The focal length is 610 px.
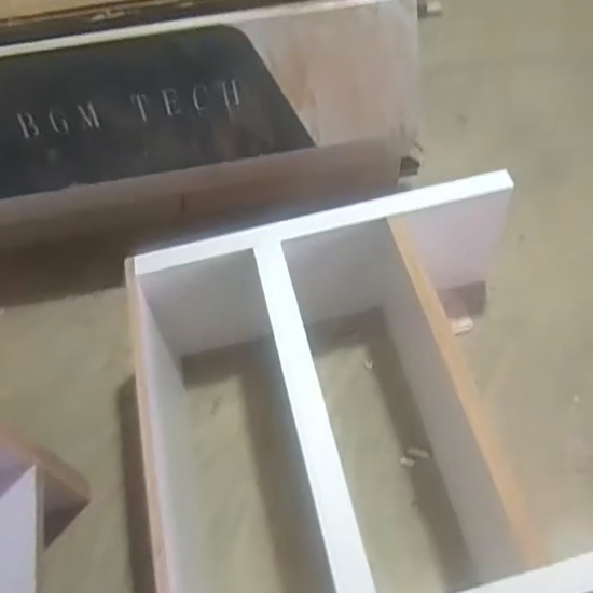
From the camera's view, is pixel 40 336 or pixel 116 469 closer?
pixel 116 469

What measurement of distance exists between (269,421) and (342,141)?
2.383 feet

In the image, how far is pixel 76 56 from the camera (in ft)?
4.329

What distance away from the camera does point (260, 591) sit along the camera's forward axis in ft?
4.561

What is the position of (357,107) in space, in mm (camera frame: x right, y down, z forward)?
(151, -466, 1496)

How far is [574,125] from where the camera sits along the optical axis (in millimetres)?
2264

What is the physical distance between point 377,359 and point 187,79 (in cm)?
82.9

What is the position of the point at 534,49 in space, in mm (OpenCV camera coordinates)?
(950, -990, 2389)

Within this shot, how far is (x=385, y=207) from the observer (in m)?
1.358

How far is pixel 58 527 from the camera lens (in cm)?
139.2

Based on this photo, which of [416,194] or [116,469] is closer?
[416,194]

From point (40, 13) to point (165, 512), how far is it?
41.40 inches

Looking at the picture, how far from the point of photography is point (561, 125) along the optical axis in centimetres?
229.4

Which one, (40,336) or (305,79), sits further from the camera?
(40,336)

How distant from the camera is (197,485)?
4.918 ft

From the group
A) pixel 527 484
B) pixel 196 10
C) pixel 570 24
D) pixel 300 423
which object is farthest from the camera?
pixel 570 24

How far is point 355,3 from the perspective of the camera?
4.400 ft

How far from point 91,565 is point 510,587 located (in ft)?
3.070

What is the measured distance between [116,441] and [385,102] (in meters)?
1.094

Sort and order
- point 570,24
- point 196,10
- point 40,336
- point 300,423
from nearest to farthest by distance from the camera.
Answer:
point 300,423 < point 196,10 < point 40,336 < point 570,24

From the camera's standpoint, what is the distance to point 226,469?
1.511m

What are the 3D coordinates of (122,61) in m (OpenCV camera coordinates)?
(-0.374, -0.507, 1.338)

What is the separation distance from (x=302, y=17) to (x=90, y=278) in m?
0.922
